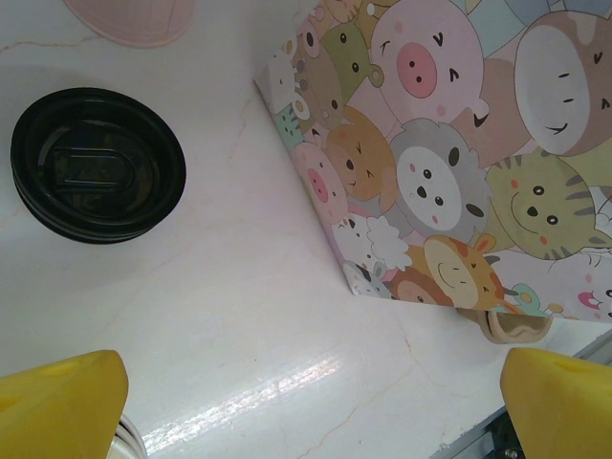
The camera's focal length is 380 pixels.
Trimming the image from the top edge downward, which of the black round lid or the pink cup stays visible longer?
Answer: the black round lid
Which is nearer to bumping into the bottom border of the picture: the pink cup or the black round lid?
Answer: the black round lid
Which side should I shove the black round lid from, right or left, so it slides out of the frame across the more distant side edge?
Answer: left
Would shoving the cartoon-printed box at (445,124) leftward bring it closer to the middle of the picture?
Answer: yes
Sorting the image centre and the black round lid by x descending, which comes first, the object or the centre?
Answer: the centre
